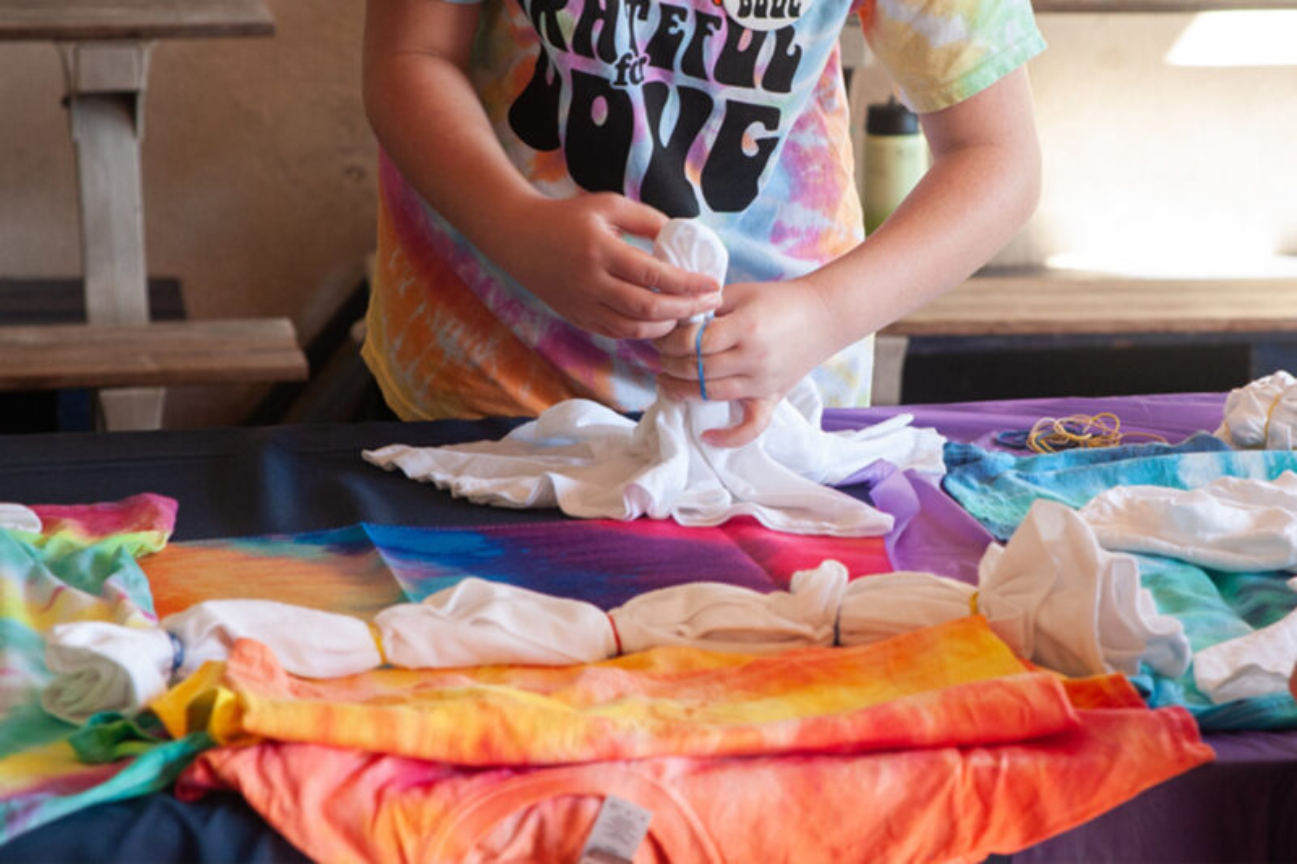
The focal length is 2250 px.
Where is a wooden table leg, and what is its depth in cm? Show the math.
Pixel: (114, 200)
Endpoints: (101, 44), (127, 427)
Size in pixels = sqrt((127 - 101)**2 + (427 - 44)**2) = 384 px
True size ~ 42.3 cm
Distance from the camera = focal length * true size / size in pixels = 2250 * 42.3 / 384 = 247.9 cm
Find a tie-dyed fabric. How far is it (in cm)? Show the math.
Pixel: (495, 556)
Endpoints: (151, 576), (884, 550)
Size in pixels = sqrt((884 - 151)**2 + (576 - 550)**2) = 733 px
True size ~ 43.7 cm
Distance from the camera = focal length * true size / size in pixels = 2250 * 43.7 / 733 = 134.1 cm
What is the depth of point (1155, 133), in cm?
300.4
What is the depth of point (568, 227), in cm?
139.7
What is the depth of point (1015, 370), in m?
2.908
